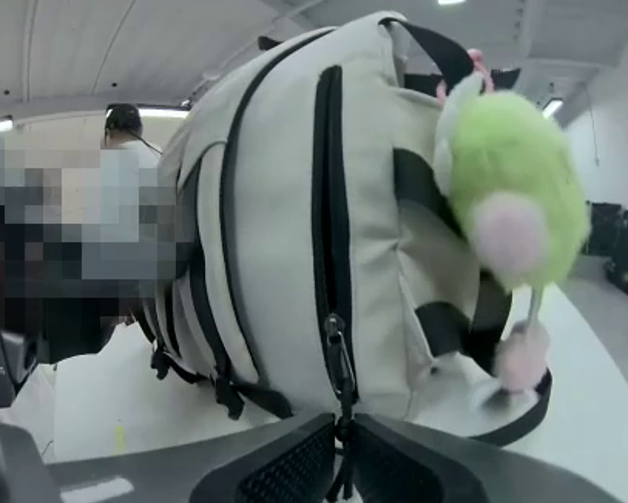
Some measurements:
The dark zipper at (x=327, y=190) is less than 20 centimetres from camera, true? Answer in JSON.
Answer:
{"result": true}
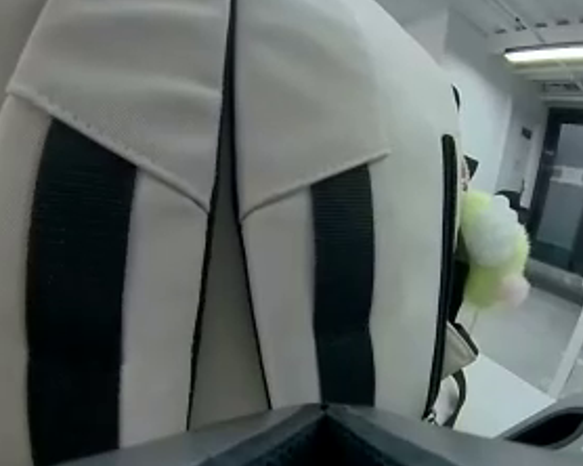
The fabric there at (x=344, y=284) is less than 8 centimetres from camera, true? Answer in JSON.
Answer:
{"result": false}
